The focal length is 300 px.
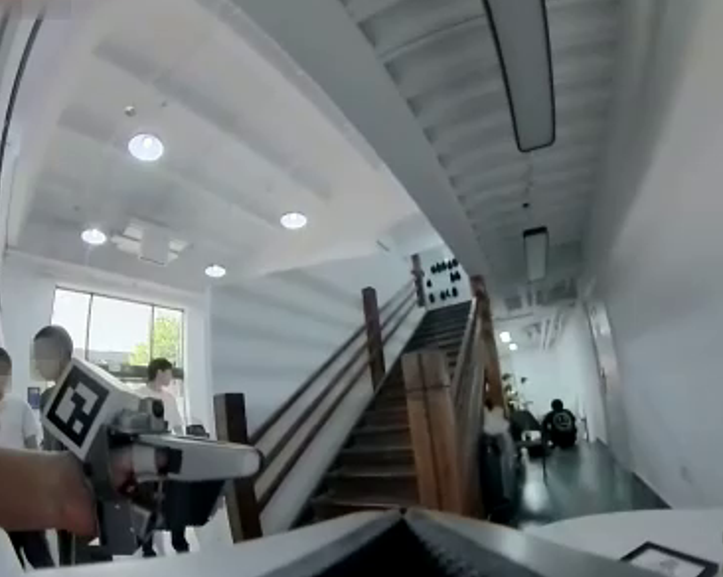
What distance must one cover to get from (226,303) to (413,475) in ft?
6.055

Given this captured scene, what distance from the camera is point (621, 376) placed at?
212.6 centimetres

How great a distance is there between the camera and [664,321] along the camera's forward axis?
1.229 metres

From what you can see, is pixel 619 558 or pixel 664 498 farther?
pixel 664 498

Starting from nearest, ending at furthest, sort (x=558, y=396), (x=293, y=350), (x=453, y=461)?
(x=453, y=461) → (x=293, y=350) → (x=558, y=396)

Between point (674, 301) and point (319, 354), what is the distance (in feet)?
9.255

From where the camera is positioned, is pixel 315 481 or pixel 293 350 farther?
pixel 293 350

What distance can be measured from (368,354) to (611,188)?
117.21 inches

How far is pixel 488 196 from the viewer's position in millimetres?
2327

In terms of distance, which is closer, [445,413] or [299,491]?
[445,413]

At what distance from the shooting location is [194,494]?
22.9cm

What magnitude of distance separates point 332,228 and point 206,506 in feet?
20.792

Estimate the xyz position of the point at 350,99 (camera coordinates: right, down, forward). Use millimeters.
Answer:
(-68, -856, 1315)

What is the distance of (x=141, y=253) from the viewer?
208.51 inches

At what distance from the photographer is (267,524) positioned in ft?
5.048

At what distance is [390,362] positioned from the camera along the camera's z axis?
3910 mm

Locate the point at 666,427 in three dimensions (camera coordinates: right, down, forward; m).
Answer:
(1.973, 0.788, 1.168)

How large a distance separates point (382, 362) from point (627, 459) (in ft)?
10.057

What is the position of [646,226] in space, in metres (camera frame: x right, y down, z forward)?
(1.643, -0.481, 1.326)

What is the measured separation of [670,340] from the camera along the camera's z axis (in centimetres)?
116.4

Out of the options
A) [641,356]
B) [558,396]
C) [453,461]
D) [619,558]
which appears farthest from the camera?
[558,396]

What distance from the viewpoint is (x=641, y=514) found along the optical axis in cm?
35.6

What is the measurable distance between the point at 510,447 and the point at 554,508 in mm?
707
